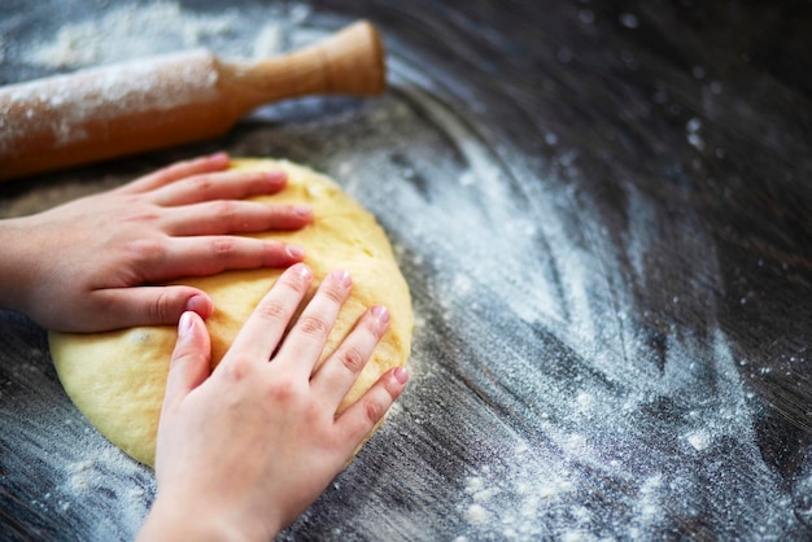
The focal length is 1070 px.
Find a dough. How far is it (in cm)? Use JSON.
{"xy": [145, 353], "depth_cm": 60.6}
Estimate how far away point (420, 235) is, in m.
0.733
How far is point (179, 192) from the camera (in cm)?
66.9
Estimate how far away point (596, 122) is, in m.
0.812
